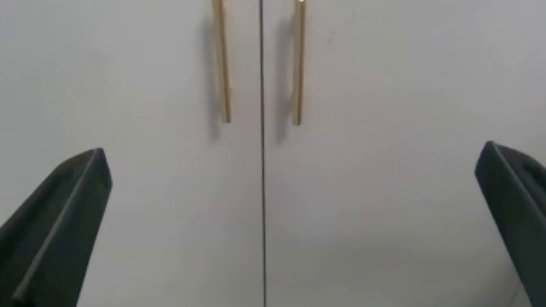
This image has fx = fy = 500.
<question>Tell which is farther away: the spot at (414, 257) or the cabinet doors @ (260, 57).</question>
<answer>The spot at (414, 257) is the more distant one.</answer>
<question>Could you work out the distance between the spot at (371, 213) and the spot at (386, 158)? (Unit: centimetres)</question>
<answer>That's roughly 9.7 centimetres.</answer>
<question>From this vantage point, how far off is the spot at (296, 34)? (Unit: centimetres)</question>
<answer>It's roughly 50.9 centimetres from the lens.</answer>
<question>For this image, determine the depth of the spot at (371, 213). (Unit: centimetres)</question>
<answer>Estimated at 69.1 centimetres.</answer>
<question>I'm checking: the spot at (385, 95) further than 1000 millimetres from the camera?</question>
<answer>no</answer>
